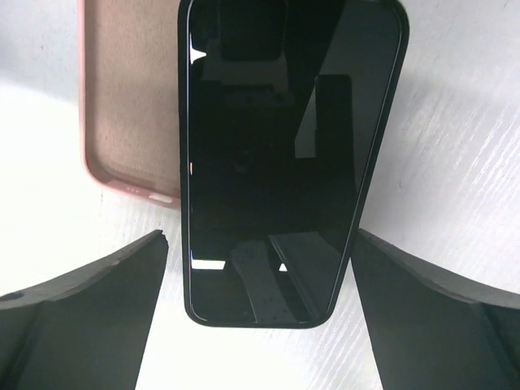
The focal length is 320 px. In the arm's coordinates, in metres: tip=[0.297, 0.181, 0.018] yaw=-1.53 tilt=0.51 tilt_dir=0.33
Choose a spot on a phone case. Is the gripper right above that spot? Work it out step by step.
Phone case: at (130, 106)
Spot straight below the gripper: (257, 236)
Offset right in the image ≈ -0.058 m
Offset up in the image ≈ 0.058 m
Image right, in the arm's axes = (cos(yaw), sin(yaw)) = (cos(-1.53), sin(-1.53)) = (0.041, -0.999)
Image up, in the arm's axes = (-sin(yaw), cos(yaw)) = (0.999, 0.041)
Move = offset right * image right + offset up * image up = -0.058 * (0.041, -0.999) + 0.058 * (0.999, 0.041) = (0.056, 0.060) m
New position = tip + move = (0.297, 0.181) + (0.056, 0.060) = (0.353, 0.241) m
Distance to move = sqrt(0.056^2 + 0.060^2) = 0.082 m
Lined up (within 0.02 m)? 0.082 >= 0.02, so no
